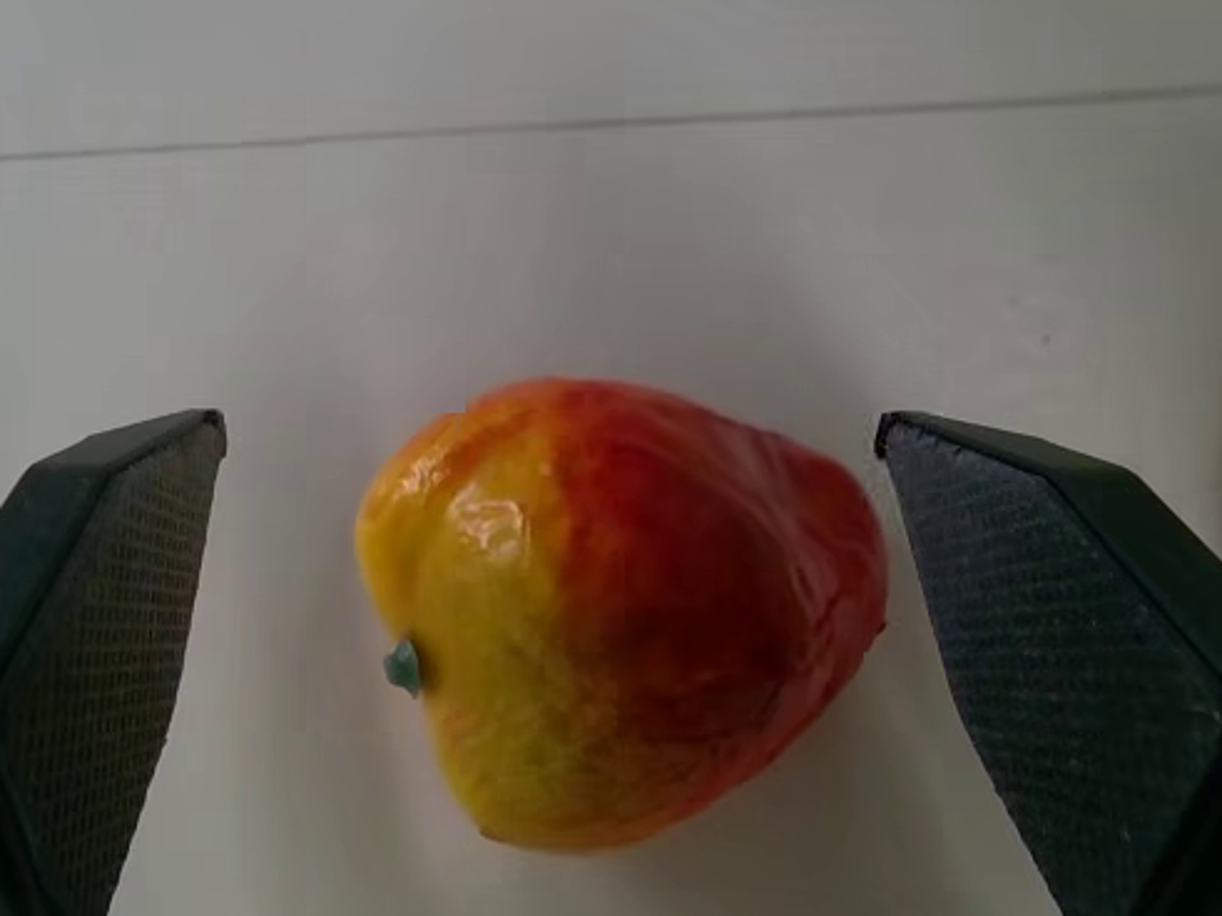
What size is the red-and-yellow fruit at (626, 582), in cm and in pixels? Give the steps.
Real size ≈ 6.0 cm
Endpoints: (421, 697), (839, 465)
Size in pixels = √((839 − 421)² + (697 − 465)²) = 478 px
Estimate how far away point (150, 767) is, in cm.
8.0
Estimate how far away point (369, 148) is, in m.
0.20
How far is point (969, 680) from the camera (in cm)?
8.5
